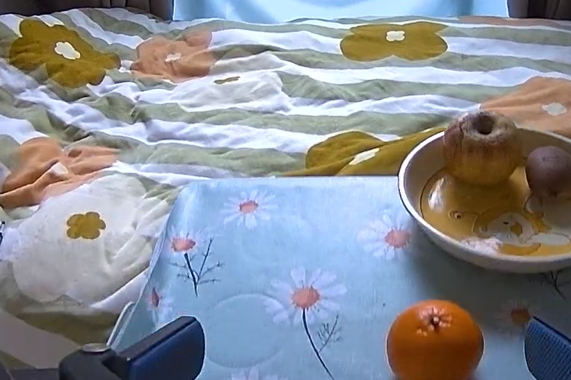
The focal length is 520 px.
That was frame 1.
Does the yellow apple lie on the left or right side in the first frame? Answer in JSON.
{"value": "right"}
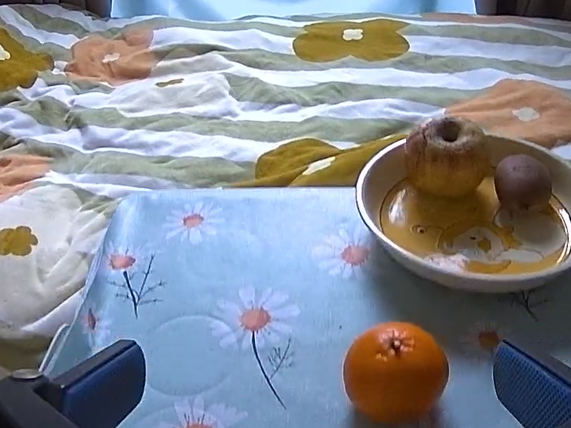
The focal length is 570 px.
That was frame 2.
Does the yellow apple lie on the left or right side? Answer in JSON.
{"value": "right"}
